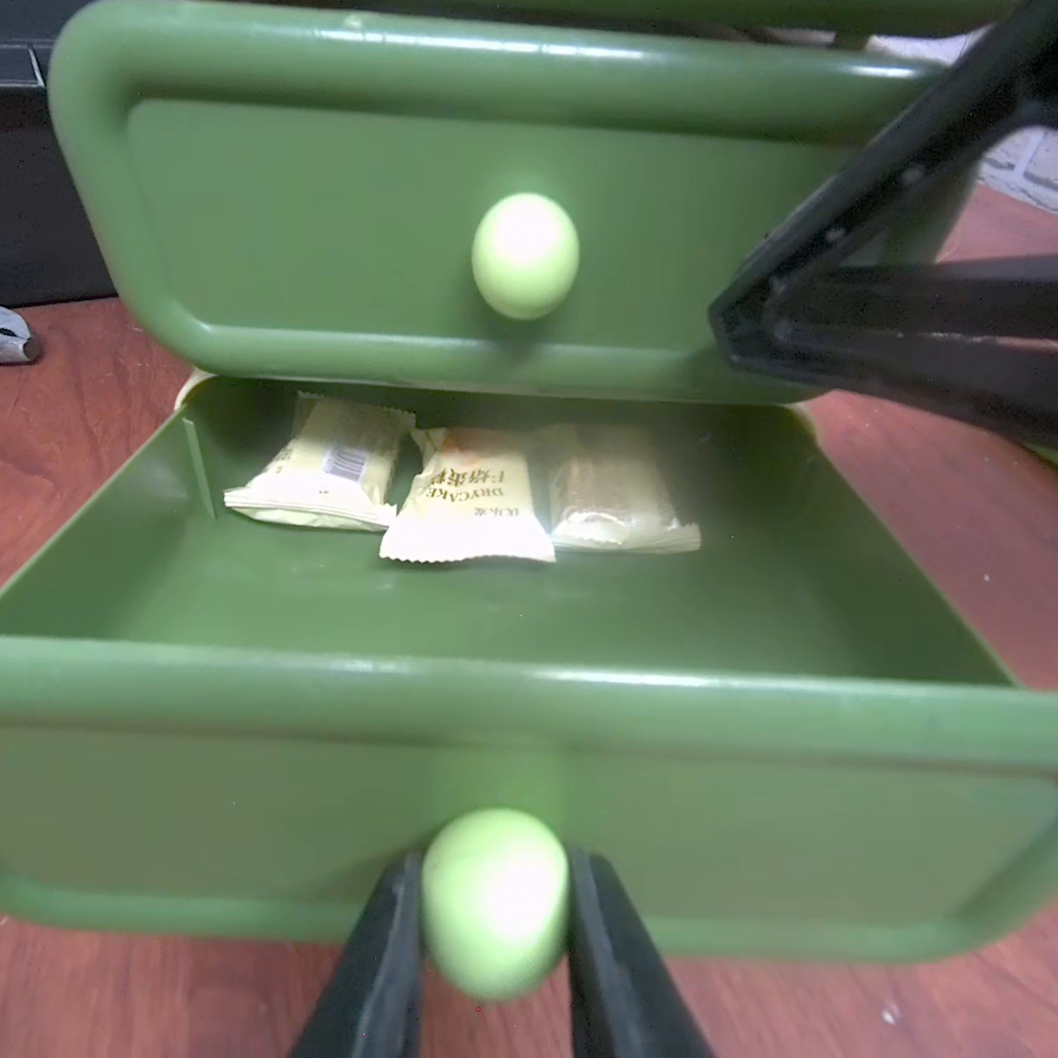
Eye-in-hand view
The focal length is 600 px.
**Question:** If the barcode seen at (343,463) were pushed to the left in the image, would it end up nearer the photo's centre?
**Answer:** No.

**Question:** To move the barcode toward the middle of the image, do I slide it right or left?
**Answer:** Right.

